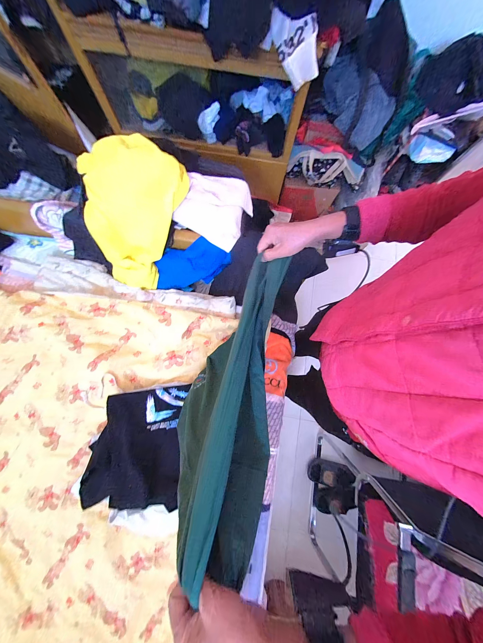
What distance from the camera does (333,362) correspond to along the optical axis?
1.170 feet

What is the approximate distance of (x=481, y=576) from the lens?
473 millimetres

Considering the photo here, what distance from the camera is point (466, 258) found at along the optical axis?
0.177 m

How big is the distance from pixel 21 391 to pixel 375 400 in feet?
3.263

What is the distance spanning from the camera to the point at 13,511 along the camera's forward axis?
60.8cm

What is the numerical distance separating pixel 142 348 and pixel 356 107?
1440 mm

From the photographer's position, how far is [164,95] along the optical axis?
93.7 centimetres

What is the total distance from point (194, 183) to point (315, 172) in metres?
0.826

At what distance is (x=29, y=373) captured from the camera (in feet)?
2.240

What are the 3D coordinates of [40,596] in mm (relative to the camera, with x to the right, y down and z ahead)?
(-574, 788, 583)

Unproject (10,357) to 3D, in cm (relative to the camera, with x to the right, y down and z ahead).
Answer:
(-79.3, 12.3, 69.9)

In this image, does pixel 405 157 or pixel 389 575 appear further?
pixel 405 157

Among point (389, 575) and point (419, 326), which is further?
point (389, 575)

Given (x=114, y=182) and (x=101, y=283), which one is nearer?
(x=114, y=182)

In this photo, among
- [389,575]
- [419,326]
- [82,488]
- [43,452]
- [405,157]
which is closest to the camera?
[419,326]

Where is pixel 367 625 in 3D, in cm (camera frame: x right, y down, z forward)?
(13.9, 33.5, 22.5)

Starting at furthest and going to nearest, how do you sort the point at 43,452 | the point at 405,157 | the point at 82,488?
the point at 405,157
the point at 43,452
the point at 82,488

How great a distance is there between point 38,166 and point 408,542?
5.683ft

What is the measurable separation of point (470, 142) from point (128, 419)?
1.931 meters

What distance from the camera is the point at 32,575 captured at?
23.28 inches

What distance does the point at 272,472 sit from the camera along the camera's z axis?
0.717m

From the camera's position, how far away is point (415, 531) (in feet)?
2.014

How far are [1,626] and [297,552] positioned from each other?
1140 mm
